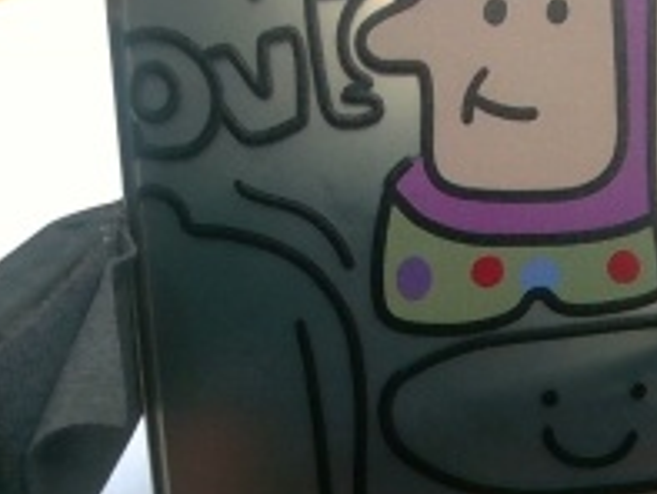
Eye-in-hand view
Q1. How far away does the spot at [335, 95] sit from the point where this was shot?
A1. ~0.076 meters

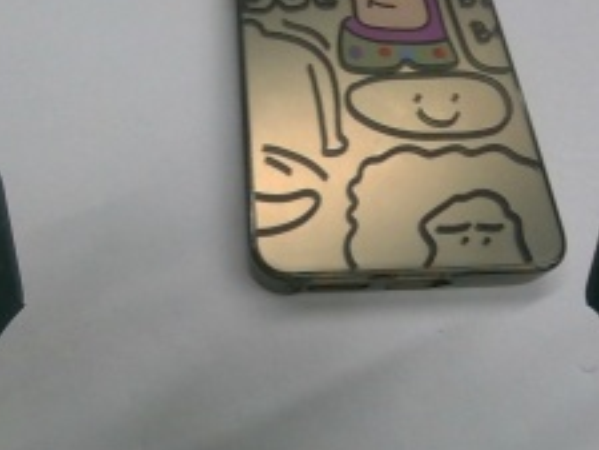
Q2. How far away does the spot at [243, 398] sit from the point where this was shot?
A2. ~0.127 meters

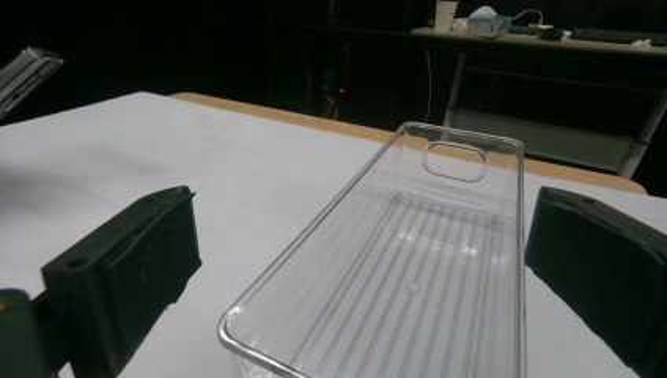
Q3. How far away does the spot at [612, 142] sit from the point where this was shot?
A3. ~1.414 meters

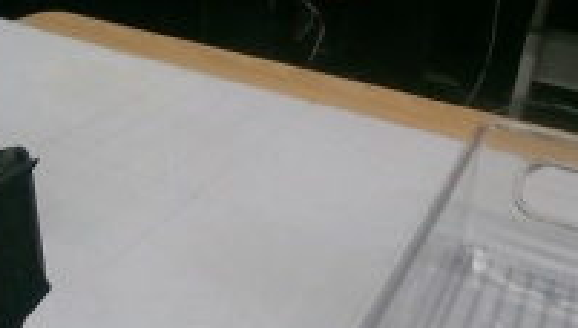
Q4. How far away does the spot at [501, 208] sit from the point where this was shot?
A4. ~0.305 meters

